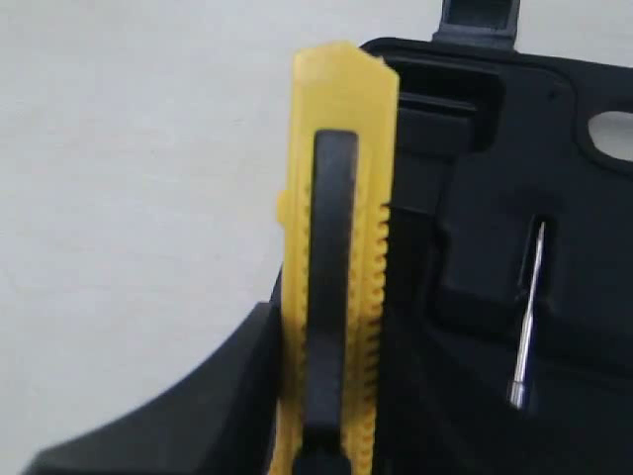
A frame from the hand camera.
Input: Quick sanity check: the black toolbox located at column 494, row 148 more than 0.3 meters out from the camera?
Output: No
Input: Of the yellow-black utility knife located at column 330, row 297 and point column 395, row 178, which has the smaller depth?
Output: The yellow-black utility knife located at column 330, row 297
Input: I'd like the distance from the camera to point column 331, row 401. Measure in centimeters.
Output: ~10.9 centimeters
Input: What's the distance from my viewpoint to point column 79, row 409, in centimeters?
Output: ~18.5 centimeters
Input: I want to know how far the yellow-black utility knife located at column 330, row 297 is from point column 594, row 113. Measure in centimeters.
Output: ~12.7 centimeters
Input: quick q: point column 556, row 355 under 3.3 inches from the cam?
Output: No
